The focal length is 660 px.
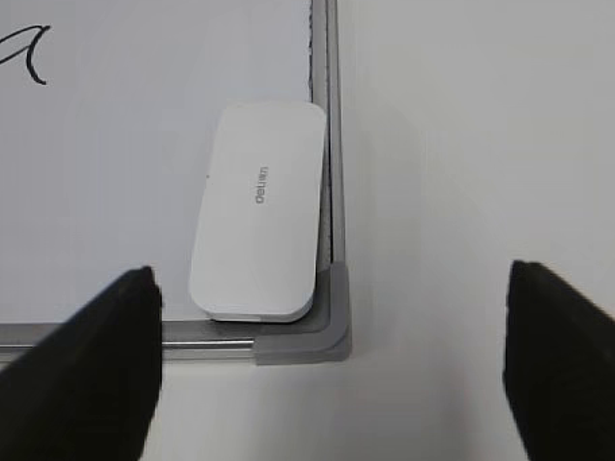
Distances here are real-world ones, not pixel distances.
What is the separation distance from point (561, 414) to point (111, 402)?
6.5 cm

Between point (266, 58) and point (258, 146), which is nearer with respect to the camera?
point (258, 146)

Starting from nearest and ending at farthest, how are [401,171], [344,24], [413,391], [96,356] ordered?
[96,356], [413,391], [401,171], [344,24]

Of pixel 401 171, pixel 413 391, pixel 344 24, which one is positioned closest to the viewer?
pixel 413 391

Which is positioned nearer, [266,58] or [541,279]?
[541,279]

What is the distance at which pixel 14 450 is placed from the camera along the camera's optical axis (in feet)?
0.232

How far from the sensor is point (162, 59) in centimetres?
43.8

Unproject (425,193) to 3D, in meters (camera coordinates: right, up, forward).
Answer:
(0.069, 0.022, 0.383)

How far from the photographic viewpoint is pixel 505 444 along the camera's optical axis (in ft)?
1.031

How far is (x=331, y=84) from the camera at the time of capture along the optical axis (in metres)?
0.422

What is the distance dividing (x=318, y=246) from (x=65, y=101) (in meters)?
0.194

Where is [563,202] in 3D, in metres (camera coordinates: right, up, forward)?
(0.147, 0.016, 0.376)

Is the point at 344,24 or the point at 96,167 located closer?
the point at 96,167

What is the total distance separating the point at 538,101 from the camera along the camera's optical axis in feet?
1.358

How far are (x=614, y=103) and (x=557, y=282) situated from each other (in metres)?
0.349

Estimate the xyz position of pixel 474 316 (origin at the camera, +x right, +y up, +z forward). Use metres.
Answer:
(0.086, -0.044, 0.345)

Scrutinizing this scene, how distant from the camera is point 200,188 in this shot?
0.386 metres

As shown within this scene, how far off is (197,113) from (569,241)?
234 millimetres

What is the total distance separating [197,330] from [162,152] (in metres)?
0.120

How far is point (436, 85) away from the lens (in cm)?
42.4

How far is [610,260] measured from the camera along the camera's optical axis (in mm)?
356

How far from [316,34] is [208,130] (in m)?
0.101

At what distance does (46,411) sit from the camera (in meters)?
0.078
